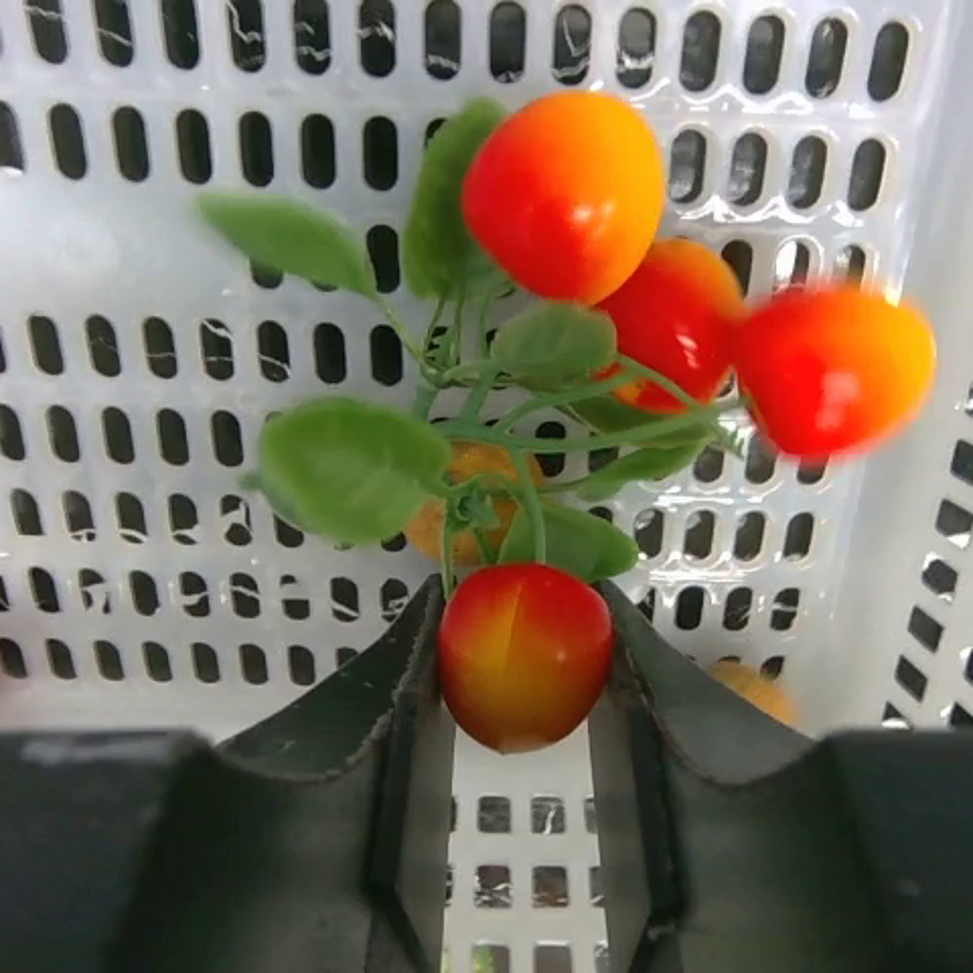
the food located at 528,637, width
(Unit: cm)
Probably around 2.3 centimetres.

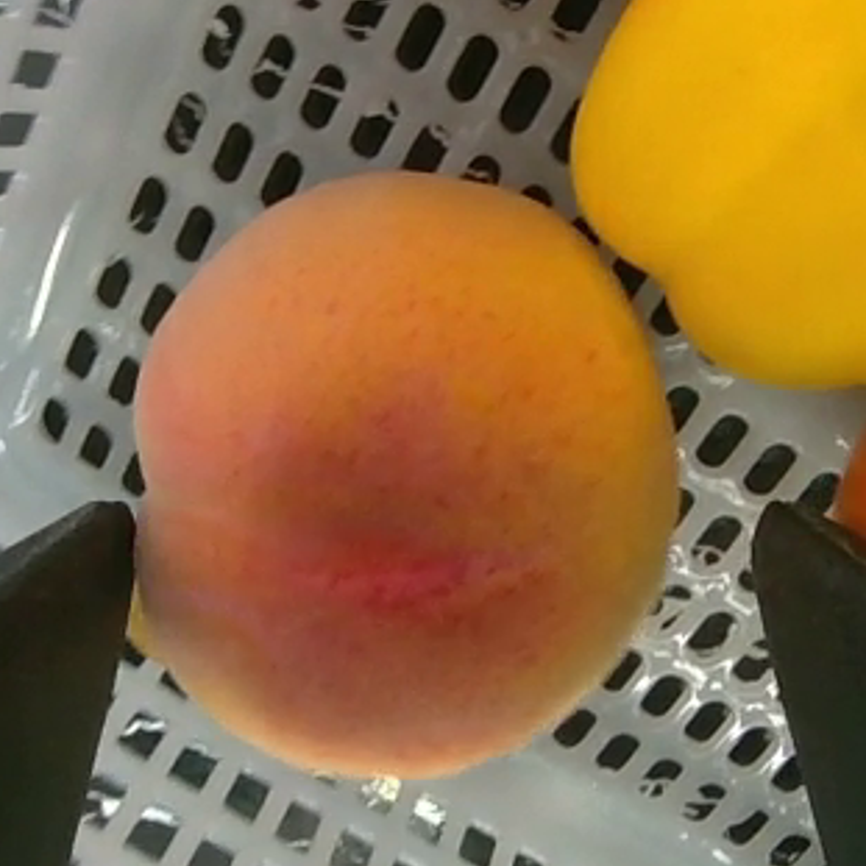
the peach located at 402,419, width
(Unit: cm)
Probably around 7.0 centimetres.

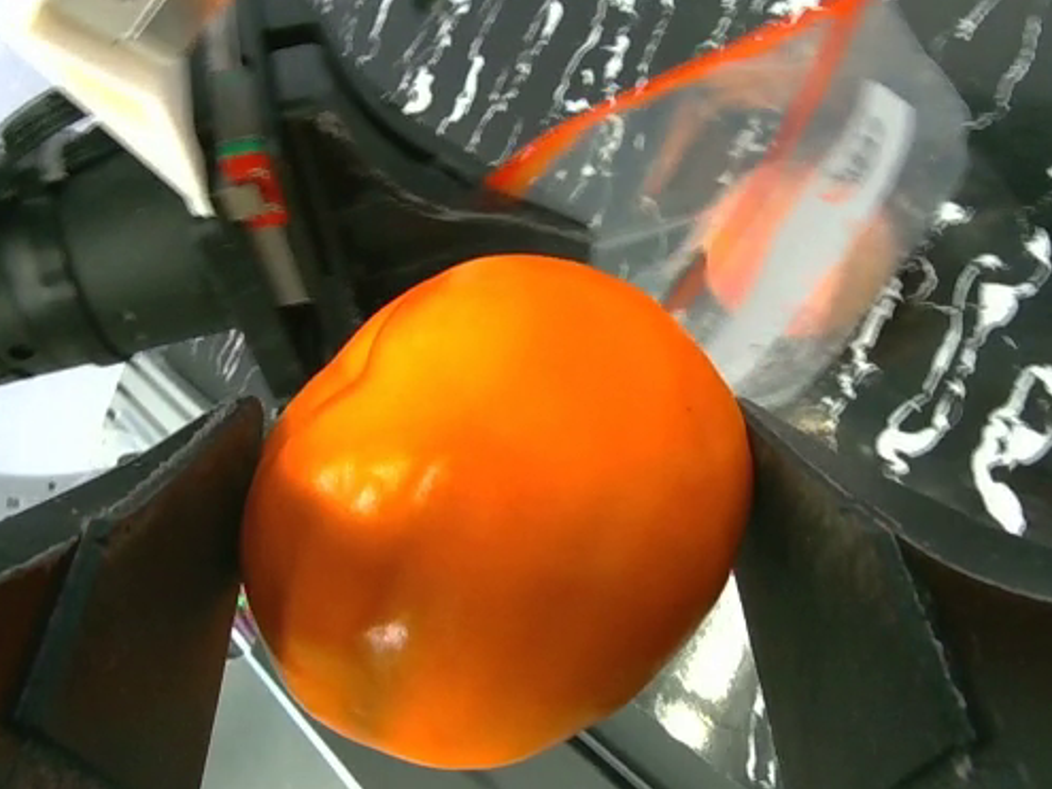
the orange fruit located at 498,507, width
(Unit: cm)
Probably around 7.3 centimetres.

